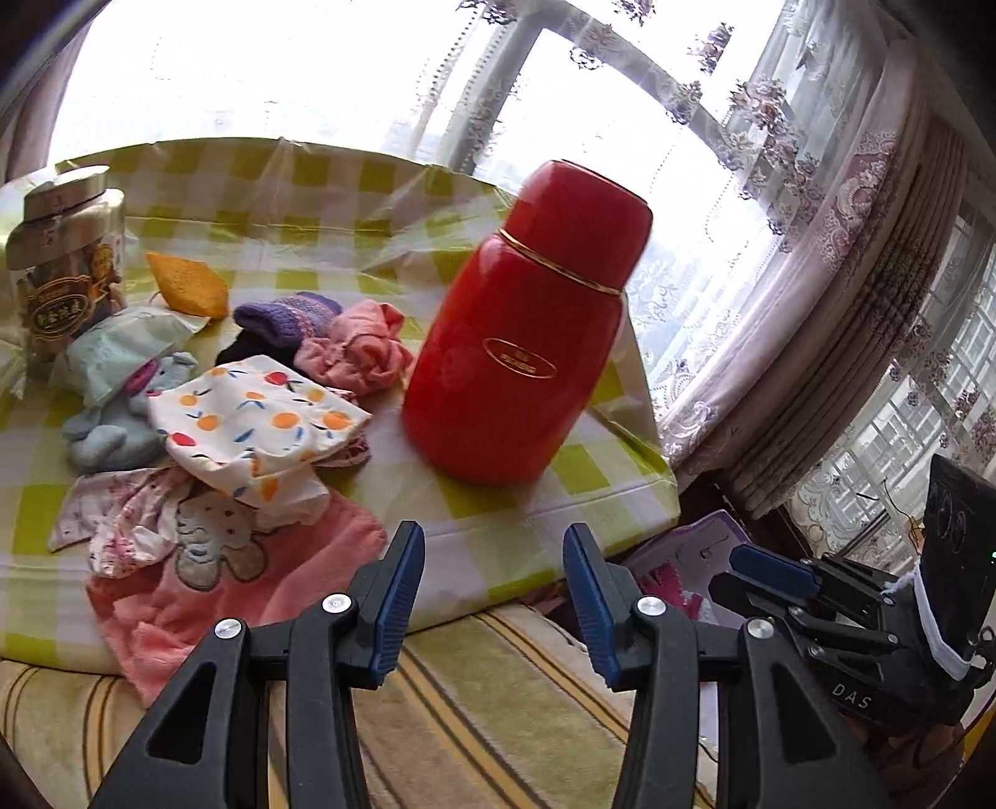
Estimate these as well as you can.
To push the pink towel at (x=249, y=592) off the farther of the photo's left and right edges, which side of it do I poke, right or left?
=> Left
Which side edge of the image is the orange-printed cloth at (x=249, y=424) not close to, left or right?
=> Right
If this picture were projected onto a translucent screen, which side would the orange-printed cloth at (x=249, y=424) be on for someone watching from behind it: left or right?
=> Right
